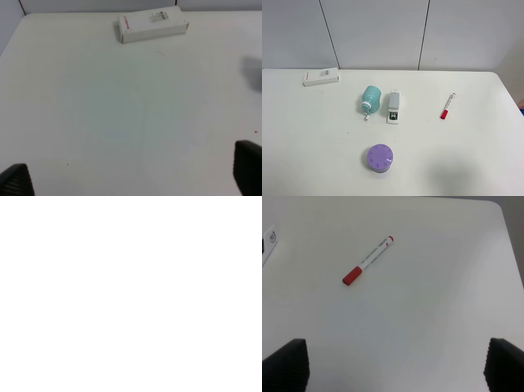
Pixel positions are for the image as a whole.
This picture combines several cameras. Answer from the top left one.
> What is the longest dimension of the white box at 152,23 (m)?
Approximately 0.157m
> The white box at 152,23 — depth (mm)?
Approximately 581mm
